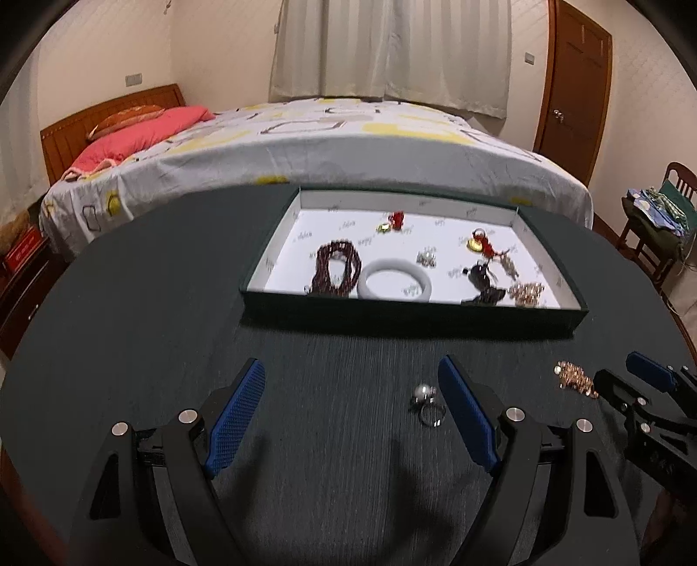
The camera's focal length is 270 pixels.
Query: Is the spot at x=418, y=293 nearer to the point the photo was taken from than the spot at x=188, y=207?
Result: Yep.
Query: What's the camera depth reading for the spot at x=417, y=155?
Result: Looks like 0.486m.
Query: Which lies at a shorter distance from the camera: the spot at x=269, y=379 or the spot at x=290, y=321?
Result: The spot at x=269, y=379.
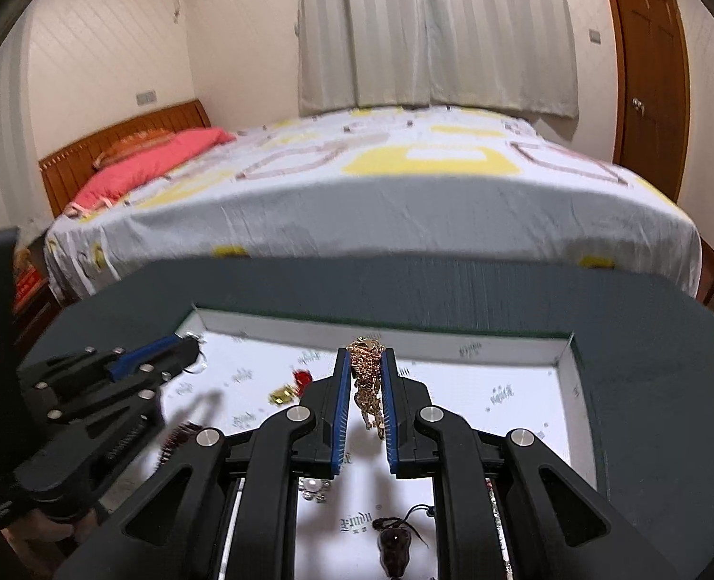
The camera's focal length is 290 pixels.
Query: Is the spot at x=267, y=411 nearer to the point the photo was taken from than the spot at x=309, y=42?
Result: Yep.
Query: What's the camera depth reading for the spot at x=163, y=204?
Result: Looks like 0.501m.
Query: Which lies at a shorter distance from the camera: the spot at x=528, y=383 or the spot at x=380, y=42?
Result: The spot at x=528, y=383.
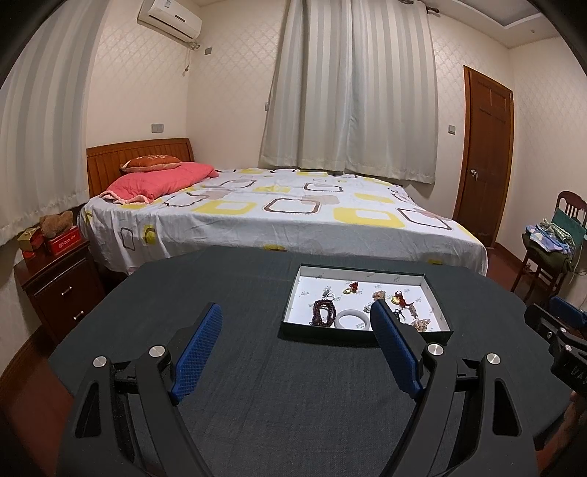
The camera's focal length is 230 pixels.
Query: Is the spot at x=281, y=411 nearer to the point the photo was taken from than the spot at x=392, y=303?
Result: Yep.
Query: What's the camera depth reading for the spot at x=216, y=79?
Result: Looks like 1.745m.
Query: Which lies at a shorter distance from the camera: the spot at x=426, y=189 or the spot at x=265, y=296?
Result: The spot at x=265, y=296.
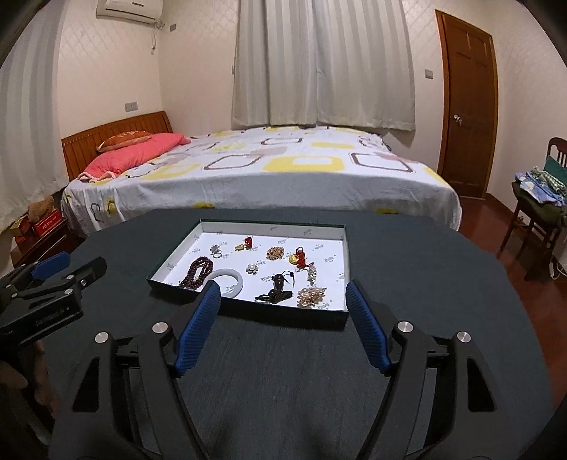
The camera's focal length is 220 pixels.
Query: Is the spot at x=406, y=352 nearer to the point the photo was taken from than the spot at x=305, y=72?
Result: Yep.
Query: What's the camera depth reading for the spot at x=341, y=297?
Result: Looks like 0.311m.
Query: Which lies at a shorter distance from the camera: the spot at x=355, y=126 or the spot at x=246, y=139?
Result: The spot at x=246, y=139.
